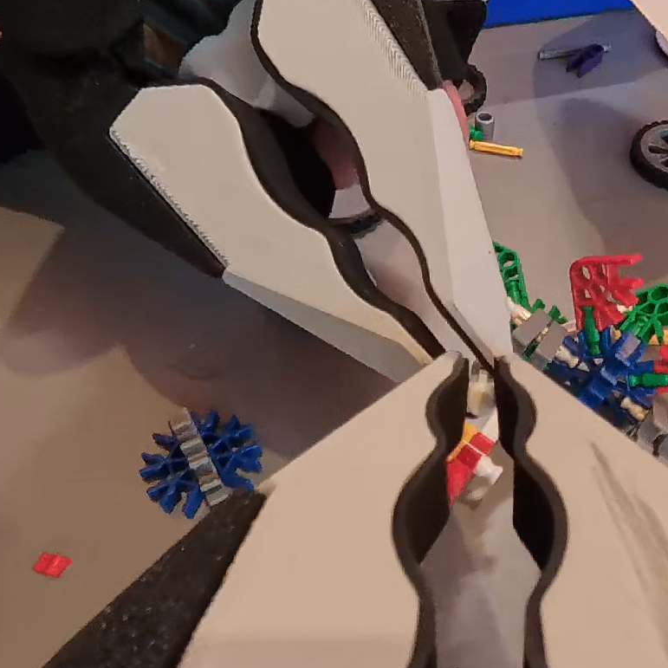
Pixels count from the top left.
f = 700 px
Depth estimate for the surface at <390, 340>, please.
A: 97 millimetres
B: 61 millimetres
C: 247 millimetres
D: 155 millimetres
D
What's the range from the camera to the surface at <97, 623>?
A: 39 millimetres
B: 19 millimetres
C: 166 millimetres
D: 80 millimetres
D
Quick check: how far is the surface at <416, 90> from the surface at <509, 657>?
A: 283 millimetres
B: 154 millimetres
B
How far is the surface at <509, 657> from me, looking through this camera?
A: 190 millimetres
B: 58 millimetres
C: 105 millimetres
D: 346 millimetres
A
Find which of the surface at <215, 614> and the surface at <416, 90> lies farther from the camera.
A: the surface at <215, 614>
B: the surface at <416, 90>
B
